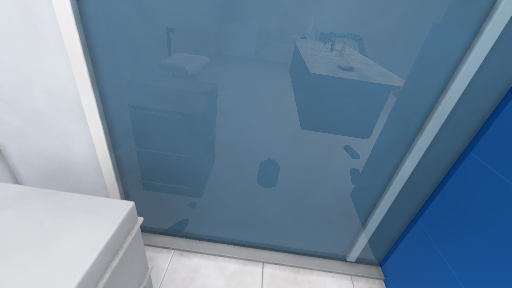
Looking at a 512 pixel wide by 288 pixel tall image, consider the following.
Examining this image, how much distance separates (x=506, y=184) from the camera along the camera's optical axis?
2.917 ft

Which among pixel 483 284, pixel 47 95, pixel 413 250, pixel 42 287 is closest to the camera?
pixel 42 287

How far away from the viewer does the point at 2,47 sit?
0.988 meters

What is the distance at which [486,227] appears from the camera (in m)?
0.938

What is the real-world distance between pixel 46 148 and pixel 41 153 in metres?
0.061

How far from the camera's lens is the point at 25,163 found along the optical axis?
1341 mm

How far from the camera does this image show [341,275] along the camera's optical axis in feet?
5.025

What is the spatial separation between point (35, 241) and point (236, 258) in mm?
1135

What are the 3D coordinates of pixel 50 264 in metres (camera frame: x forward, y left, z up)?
(0.576, 0.519, -0.305)

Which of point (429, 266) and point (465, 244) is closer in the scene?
point (465, 244)

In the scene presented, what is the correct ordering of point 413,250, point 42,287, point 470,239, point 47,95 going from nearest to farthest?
1. point 42,287
2. point 470,239
3. point 47,95
4. point 413,250

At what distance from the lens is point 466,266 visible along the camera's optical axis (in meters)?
0.996

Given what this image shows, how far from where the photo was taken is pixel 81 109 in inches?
44.18

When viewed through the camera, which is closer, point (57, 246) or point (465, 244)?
point (57, 246)

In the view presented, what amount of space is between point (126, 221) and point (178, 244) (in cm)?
90.7

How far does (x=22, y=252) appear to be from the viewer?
59.1cm

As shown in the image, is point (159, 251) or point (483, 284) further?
point (159, 251)

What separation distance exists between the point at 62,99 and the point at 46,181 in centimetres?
65.1

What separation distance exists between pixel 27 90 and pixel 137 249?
94.9 cm

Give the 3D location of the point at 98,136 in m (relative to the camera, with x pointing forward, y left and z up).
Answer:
(1.145, 0.792, 0.038)

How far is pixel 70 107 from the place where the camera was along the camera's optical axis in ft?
3.676

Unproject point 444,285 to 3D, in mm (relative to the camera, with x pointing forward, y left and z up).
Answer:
(1086, -899, -675)

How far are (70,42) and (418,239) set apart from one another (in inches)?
76.65
